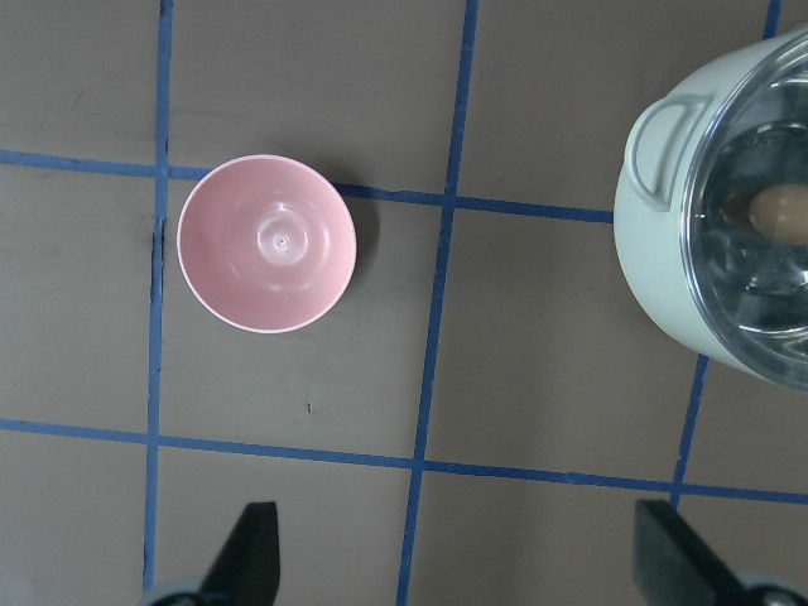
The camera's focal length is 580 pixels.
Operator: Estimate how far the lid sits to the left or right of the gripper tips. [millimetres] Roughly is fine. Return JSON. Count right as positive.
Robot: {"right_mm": 246}
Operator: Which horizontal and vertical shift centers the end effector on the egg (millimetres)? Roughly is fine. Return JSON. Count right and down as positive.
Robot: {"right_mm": 259, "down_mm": -99}
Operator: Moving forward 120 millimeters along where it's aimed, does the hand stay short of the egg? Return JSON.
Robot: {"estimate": true}
